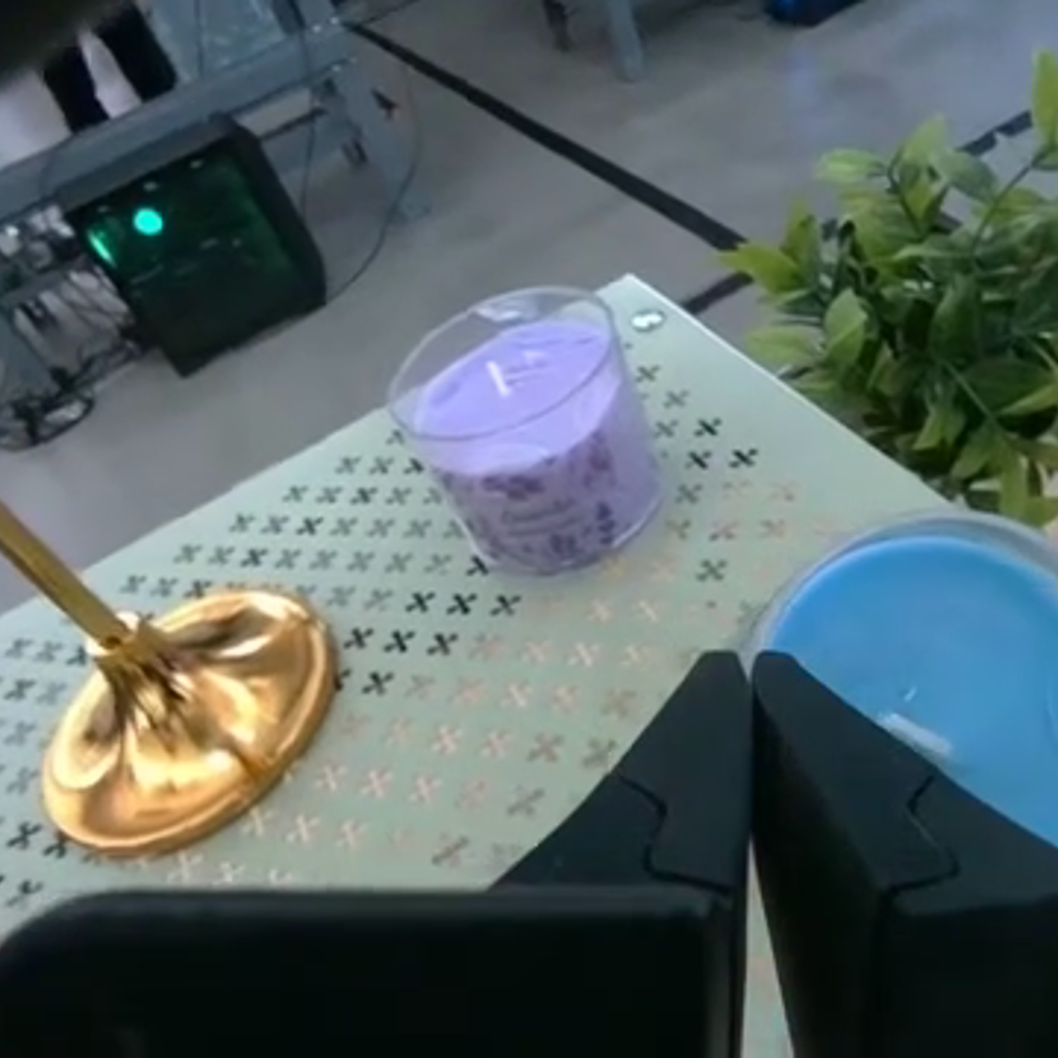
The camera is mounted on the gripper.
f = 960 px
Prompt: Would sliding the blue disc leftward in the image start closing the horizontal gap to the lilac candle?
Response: Yes

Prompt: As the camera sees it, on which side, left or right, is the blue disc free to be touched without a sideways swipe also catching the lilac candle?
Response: Right

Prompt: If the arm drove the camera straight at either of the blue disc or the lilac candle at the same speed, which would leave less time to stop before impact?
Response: The blue disc

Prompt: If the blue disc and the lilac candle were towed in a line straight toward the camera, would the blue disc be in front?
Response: Yes

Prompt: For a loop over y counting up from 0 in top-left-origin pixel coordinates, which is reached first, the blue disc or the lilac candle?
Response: The lilac candle

